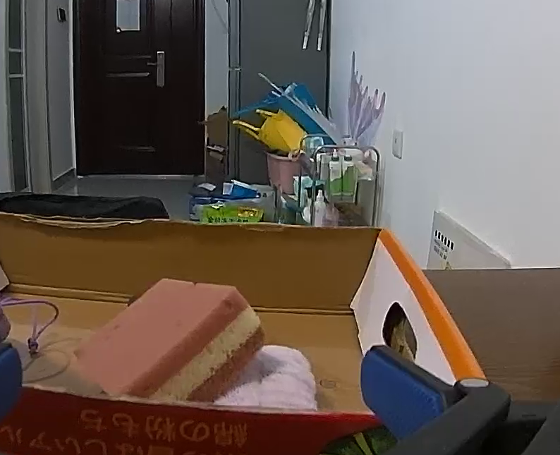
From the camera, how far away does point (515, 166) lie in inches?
39.16

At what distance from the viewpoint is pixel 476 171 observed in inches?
46.24

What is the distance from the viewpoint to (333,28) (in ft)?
8.719

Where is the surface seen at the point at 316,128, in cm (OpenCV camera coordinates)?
(16.6, -43.2, 229.1)

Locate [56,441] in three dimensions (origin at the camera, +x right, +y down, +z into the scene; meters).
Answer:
(-0.079, 0.079, 0.168)

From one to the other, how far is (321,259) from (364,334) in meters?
0.066

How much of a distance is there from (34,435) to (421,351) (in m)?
0.178

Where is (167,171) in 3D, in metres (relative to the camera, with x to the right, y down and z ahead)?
(-0.995, -0.497, 4.586)

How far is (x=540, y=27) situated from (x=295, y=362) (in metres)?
0.900

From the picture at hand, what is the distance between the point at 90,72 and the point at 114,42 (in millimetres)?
338

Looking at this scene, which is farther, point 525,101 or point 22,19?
point 22,19

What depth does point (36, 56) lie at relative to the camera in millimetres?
3420

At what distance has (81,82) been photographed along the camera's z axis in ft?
13.956

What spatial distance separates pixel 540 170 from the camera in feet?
2.955

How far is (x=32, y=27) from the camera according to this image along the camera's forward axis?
3.366 m

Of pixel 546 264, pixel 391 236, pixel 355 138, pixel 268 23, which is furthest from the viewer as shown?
pixel 268 23

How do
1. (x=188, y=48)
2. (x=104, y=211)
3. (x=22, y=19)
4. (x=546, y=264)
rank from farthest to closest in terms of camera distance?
(x=188, y=48) > (x=22, y=19) > (x=104, y=211) > (x=546, y=264)

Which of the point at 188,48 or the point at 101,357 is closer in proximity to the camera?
the point at 101,357

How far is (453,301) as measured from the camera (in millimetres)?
429

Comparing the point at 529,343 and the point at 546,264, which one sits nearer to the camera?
the point at 529,343

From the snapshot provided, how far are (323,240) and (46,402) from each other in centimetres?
24.8

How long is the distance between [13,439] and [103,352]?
7.6cm

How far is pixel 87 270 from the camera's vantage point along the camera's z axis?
38.5cm
